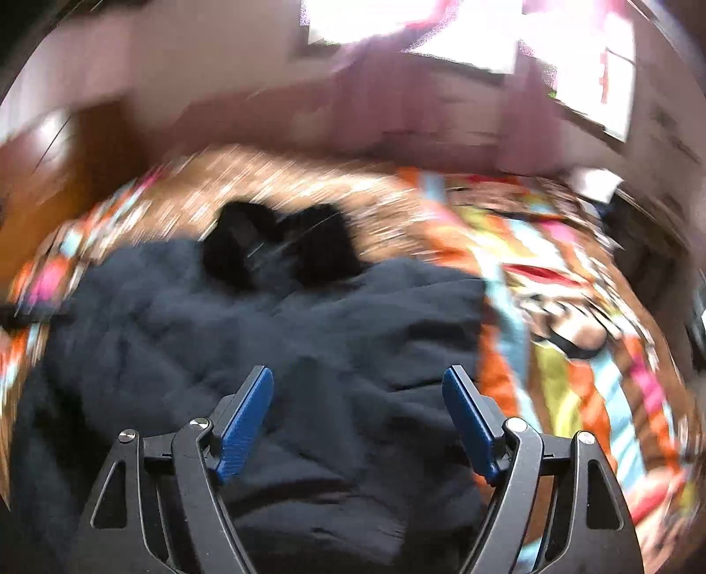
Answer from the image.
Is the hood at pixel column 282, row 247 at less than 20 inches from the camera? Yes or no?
Yes.

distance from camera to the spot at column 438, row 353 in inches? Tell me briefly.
Around 8.2 inches.

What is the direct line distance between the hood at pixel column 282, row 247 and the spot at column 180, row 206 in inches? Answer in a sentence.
That's roughly 14.7 inches.

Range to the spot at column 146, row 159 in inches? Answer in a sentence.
The spot at column 146, row 159 sits about 37.9 inches away.

